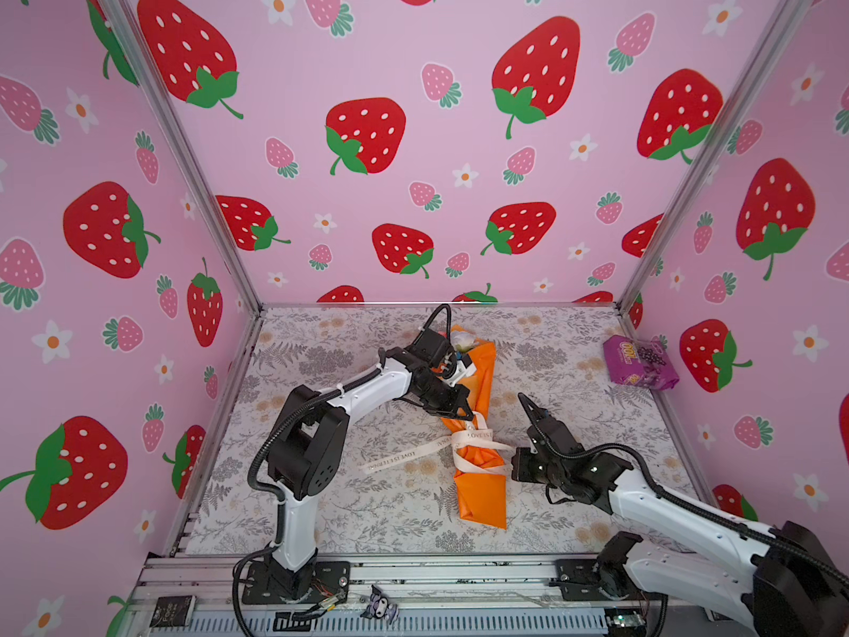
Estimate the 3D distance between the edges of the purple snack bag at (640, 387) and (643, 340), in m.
0.133
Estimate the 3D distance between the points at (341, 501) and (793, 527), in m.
0.742
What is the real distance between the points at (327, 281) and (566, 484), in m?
0.876
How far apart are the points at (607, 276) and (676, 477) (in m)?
0.602
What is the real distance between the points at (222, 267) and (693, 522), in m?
1.188
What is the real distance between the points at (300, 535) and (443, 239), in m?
0.816
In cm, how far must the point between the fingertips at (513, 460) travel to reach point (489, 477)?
7.2
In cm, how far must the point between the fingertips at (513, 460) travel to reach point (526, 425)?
13.6
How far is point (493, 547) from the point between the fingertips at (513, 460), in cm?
18.1
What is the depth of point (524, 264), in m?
1.164
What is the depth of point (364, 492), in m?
0.874
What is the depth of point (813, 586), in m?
0.440
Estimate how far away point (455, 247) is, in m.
1.119
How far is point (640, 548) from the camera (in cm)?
64.5
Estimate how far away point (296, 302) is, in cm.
127.7
